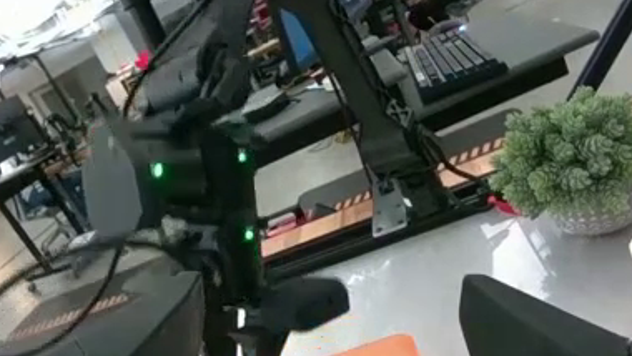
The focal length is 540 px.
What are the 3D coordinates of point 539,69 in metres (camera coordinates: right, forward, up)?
(0.387, 0.965, 0.188)

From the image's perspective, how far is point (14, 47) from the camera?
4.62 meters

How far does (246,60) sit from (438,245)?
1.265ft

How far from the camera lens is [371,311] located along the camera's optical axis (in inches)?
24.28

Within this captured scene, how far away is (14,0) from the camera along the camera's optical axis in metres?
4.51

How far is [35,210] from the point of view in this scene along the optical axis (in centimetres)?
419.2

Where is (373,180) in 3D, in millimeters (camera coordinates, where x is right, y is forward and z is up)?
(90, 870, -5)

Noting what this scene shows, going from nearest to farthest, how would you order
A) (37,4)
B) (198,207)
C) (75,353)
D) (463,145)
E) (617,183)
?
1. (75,353)
2. (198,207)
3. (617,183)
4. (463,145)
5. (37,4)

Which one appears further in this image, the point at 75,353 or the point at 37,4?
the point at 37,4

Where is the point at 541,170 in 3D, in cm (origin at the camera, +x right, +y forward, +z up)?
(21.5, 52.9, 0.7)

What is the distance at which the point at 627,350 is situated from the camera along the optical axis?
0.07m

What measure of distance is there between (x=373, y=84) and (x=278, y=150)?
16.62 inches

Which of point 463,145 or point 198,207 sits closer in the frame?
point 198,207

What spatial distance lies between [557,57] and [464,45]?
0.780 feet

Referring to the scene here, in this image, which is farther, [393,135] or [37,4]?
[37,4]

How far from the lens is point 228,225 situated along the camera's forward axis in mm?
390

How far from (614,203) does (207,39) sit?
1.290 ft

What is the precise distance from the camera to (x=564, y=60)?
963 millimetres

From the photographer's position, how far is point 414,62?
46.94 inches

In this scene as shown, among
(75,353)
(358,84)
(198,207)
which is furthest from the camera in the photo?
(358,84)

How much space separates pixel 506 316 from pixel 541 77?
975mm

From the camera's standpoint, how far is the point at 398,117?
674mm

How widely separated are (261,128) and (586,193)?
2.223ft
